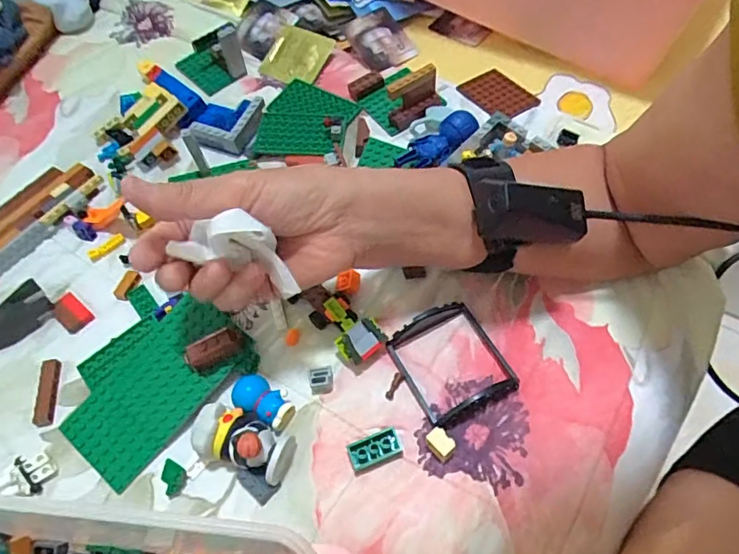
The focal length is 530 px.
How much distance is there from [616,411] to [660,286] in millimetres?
115

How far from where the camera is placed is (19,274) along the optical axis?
431 millimetres

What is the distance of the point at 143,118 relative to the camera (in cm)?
49.7

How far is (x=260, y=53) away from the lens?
0.550 meters

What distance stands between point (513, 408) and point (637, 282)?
144mm

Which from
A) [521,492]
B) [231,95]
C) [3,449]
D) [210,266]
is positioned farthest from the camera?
[231,95]

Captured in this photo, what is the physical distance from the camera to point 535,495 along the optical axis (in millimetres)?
316

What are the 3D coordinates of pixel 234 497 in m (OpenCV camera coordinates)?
(-0.085, 0.138, 0.333)

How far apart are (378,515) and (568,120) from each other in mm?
358

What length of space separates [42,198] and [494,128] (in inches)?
15.57

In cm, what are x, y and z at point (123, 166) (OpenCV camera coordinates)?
(-22.4, -10.1, 48.4)

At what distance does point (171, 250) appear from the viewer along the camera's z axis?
0.282 meters

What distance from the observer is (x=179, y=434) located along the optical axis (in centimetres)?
35.1

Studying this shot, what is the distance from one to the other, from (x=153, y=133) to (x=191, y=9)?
213 millimetres

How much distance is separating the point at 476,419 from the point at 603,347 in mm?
106

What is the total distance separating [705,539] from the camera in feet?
0.968

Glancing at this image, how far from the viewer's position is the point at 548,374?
0.357 metres

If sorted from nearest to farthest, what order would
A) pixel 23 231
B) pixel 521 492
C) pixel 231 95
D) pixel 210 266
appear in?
pixel 210 266, pixel 521 492, pixel 23 231, pixel 231 95

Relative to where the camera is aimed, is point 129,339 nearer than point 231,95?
Yes

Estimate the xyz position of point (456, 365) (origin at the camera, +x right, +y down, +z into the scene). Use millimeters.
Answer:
(59, 60, 361)

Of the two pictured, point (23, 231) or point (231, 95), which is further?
point (231, 95)

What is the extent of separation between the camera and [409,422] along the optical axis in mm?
345

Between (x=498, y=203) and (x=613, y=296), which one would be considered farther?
(x=613, y=296)
